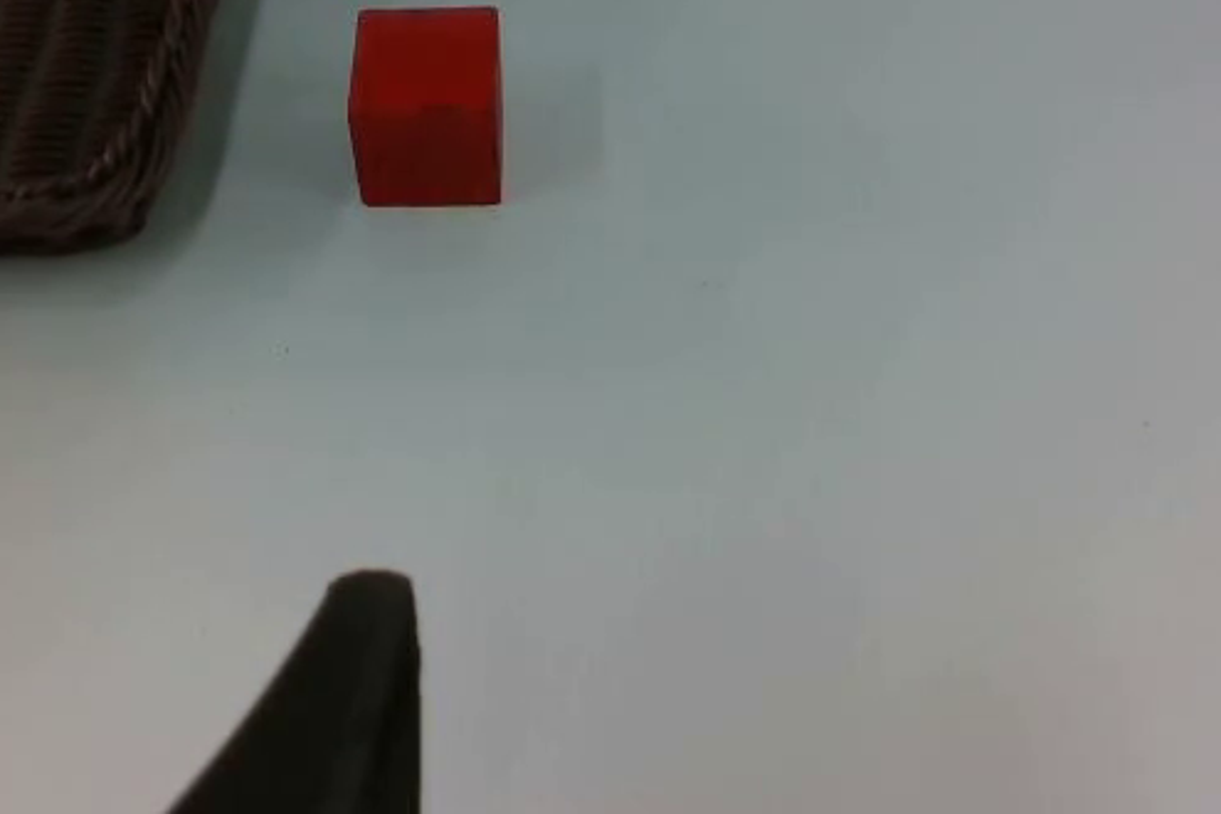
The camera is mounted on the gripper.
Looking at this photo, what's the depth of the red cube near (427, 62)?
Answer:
Its depth is about 49.4 centimetres.
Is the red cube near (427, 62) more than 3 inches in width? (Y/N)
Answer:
N.
